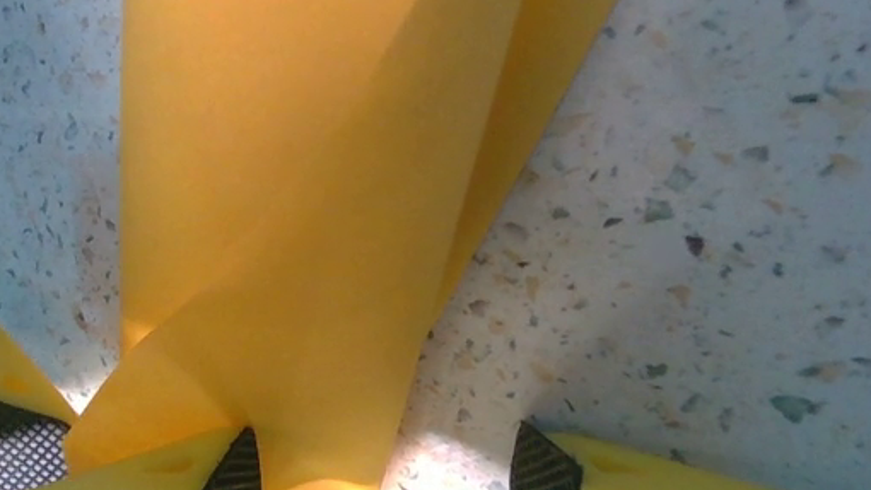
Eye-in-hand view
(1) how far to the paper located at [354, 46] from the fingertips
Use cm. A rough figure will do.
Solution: Around 6 centimeters to the paper located at [354, 46].
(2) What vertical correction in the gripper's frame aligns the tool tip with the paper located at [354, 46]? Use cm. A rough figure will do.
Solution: Shift 5 centimeters up.
